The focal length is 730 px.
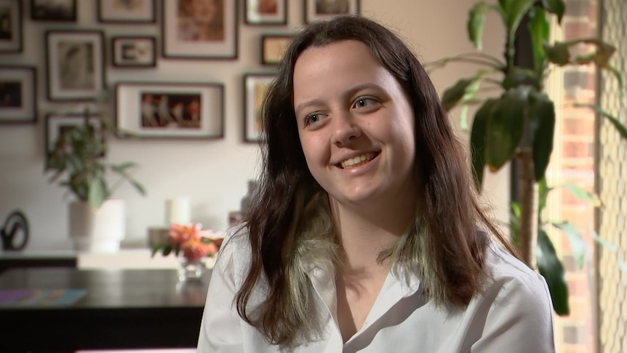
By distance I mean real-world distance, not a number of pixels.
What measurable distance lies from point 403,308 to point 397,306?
1cm

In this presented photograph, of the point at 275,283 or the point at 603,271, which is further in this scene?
the point at 603,271

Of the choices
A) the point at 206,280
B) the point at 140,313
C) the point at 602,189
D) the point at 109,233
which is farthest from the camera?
the point at 109,233

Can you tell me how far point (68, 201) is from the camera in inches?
162

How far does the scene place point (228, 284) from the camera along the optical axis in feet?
4.31

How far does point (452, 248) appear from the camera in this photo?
1.19 m

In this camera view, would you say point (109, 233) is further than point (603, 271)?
Yes

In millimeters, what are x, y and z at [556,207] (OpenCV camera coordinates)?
(1228, 158, 3691)

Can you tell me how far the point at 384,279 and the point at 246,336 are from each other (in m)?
0.25

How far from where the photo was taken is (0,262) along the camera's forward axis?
371cm

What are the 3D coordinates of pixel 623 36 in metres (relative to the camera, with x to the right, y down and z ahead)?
(1.25, -0.56, 2.94)

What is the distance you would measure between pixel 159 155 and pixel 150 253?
62 centimetres

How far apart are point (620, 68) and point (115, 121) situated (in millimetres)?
2673

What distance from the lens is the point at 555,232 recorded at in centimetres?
379

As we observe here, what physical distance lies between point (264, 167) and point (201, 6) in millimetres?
3021

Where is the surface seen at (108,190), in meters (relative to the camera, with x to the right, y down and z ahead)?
(-1.12, 0.08, 3.98)

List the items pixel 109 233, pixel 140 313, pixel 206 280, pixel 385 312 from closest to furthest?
pixel 385 312
pixel 140 313
pixel 206 280
pixel 109 233

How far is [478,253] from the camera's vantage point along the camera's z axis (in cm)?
121

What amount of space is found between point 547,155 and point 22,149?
2.99 meters

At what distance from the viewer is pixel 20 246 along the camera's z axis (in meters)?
4.02

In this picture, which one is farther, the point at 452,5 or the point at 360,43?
the point at 452,5

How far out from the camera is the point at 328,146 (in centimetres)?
118

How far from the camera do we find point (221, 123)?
13.8 ft
